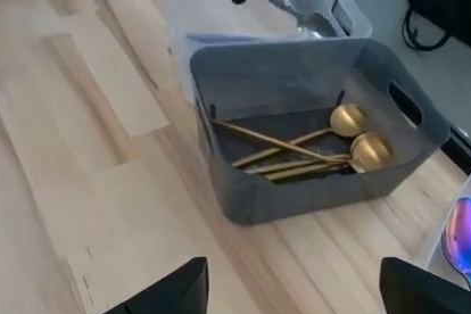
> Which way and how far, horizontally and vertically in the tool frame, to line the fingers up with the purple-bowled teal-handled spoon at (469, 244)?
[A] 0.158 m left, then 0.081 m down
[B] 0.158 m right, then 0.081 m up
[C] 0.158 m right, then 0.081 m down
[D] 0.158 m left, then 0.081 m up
C
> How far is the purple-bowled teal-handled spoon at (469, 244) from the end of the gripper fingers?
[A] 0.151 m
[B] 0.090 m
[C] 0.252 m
C
